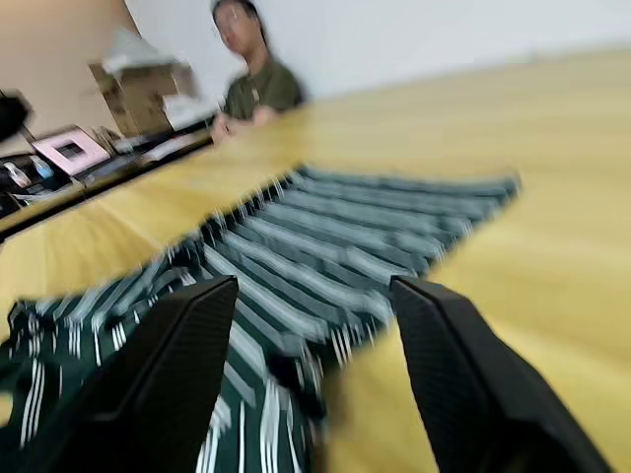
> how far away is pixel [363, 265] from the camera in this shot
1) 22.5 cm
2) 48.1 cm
1
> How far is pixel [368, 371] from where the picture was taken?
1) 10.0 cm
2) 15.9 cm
2
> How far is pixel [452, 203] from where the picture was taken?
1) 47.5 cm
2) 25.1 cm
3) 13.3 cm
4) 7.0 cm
2
